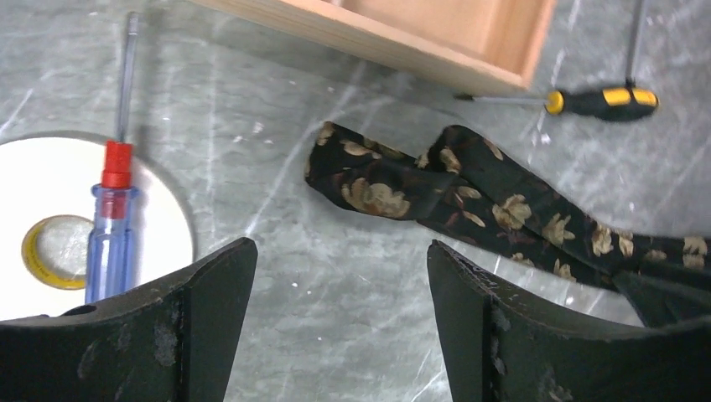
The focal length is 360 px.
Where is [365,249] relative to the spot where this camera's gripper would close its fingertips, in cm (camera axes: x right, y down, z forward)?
(1.4, 1.4, 9.6)

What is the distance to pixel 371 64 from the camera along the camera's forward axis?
8.72 inches

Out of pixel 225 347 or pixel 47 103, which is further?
pixel 47 103

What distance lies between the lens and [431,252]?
142 millimetres

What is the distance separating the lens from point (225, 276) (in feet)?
0.375

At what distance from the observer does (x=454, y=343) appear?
10.7 cm

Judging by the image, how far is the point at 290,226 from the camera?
0.229 m

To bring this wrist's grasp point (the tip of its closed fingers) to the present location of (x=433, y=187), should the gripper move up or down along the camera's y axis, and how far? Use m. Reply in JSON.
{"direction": "up", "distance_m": 0.027}

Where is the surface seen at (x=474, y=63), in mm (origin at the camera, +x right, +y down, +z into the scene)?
(62, -73, 187)

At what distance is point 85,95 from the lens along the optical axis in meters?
0.186

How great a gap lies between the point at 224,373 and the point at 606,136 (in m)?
0.311

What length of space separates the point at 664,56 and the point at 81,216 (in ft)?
1.364

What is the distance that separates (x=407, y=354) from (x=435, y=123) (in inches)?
6.72

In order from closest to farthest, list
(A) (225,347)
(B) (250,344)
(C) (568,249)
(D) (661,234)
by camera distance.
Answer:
(A) (225,347) → (B) (250,344) → (C) (568,249) → (D) (661,234)

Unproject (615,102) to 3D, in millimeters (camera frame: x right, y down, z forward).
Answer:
(182, -70, 249)

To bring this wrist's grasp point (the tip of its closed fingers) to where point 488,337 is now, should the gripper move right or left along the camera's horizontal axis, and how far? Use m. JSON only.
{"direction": "right", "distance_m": 0.036}

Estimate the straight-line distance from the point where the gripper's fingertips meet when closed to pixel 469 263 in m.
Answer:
0.055

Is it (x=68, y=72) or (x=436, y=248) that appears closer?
(x=436, y=248)

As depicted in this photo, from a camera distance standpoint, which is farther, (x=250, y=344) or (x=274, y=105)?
(x=250, y=344)

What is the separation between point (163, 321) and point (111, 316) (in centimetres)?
1.1

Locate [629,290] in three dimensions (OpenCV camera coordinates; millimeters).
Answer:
(218, 69, 284)

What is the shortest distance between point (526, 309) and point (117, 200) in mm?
184

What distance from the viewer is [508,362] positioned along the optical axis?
7.1 cm

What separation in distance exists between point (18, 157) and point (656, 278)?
1.454ft

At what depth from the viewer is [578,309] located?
310 mm

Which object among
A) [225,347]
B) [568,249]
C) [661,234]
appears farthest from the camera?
[661,234]

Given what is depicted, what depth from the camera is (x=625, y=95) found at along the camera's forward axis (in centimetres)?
24.9
